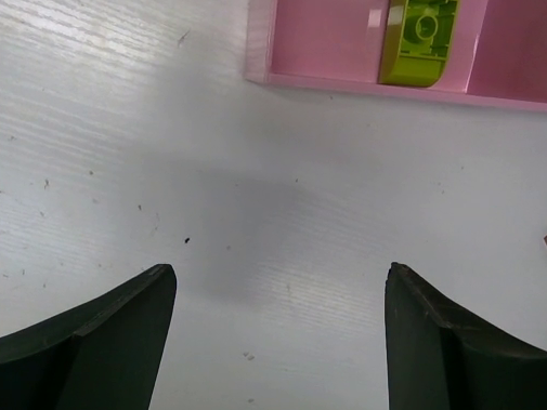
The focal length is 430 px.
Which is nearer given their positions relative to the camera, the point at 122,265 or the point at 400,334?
the point at 400,334

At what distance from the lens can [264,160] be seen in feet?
0.858

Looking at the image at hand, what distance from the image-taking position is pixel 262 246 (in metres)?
0.277

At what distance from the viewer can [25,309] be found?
257 millimetres

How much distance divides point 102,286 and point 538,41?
283 millimetres

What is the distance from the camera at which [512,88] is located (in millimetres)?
237

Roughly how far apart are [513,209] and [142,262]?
26.6 centimetres

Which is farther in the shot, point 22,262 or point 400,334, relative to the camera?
point 22,262

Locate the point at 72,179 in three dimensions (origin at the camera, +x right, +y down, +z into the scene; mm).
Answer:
(-113, -14, 242)

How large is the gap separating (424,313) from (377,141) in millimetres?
192

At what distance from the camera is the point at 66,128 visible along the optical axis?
23.4cm

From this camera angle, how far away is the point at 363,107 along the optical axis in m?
0.265

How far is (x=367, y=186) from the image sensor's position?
11.05 inches

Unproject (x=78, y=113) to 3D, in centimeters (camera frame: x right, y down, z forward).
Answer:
(-10.5, -4.9, 23.3)

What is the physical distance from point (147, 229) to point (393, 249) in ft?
0.548

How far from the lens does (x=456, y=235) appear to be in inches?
12.07

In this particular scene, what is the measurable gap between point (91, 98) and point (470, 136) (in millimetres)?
237

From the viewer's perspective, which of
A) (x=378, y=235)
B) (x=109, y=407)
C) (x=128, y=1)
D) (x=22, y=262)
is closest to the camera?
(x=109, y=407)

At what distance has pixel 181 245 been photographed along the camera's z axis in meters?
0.266

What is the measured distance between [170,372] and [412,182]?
0.694 ft

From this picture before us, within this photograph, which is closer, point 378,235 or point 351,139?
point 351,139

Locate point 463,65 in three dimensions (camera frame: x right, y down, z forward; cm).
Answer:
(11.9, -8.7, 26.7)

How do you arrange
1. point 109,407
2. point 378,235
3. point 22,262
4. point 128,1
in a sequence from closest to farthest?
1. point 109,407
2. point 128,1
3. point 22,262
4. point 378,235
